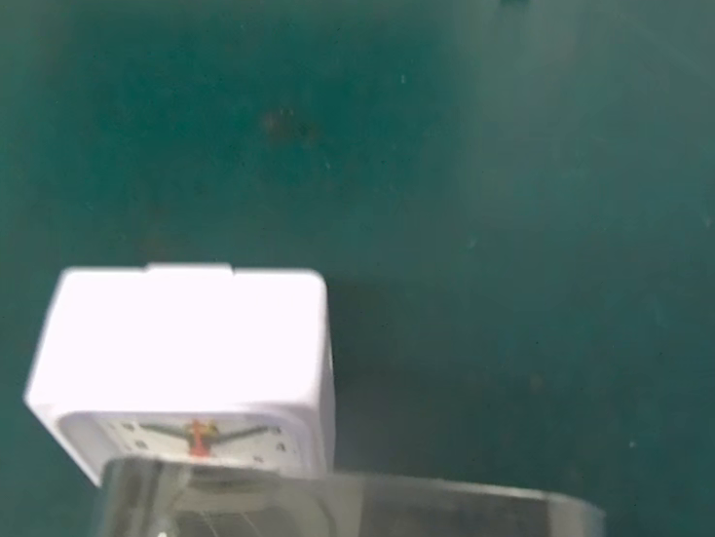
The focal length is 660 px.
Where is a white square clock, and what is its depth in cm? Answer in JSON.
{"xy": [186, 349], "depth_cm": 13.9}
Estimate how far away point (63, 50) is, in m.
0.274
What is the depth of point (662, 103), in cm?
24.6
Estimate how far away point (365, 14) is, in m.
0.275
